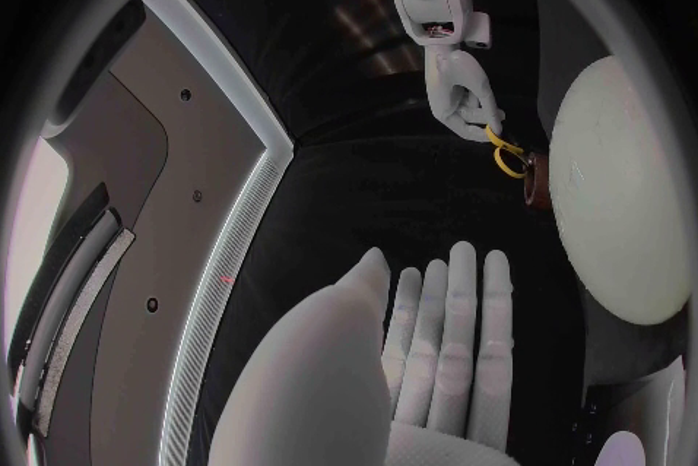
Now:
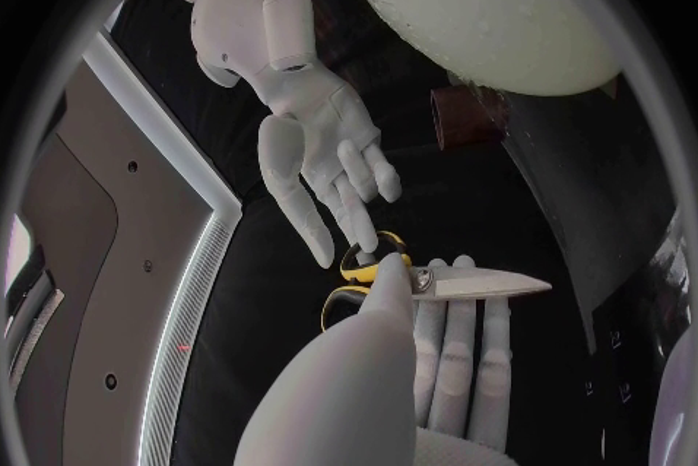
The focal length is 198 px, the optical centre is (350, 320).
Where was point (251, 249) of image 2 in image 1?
[305, 195]
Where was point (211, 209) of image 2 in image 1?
[263, 147]
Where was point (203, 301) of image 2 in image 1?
[249, 236]
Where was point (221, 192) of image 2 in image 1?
[275, 130]
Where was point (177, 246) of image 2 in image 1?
[227, 179]
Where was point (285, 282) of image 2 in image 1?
[343, 240]
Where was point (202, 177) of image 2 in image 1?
[257, 113]
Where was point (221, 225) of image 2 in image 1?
[272, 164]
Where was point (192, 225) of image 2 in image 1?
[243, 160]
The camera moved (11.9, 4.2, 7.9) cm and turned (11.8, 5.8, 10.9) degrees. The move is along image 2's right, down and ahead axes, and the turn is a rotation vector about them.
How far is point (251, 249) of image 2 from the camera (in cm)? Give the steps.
Match in image 1: (305, 195)
Lens distortion: too large to triangulate
Depth ≈ 109.2 cm
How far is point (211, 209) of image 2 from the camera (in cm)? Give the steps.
Match in image 1: (263, 147)
Lens distortion: too large to triangulate
Depth ≈ 118.2 cm
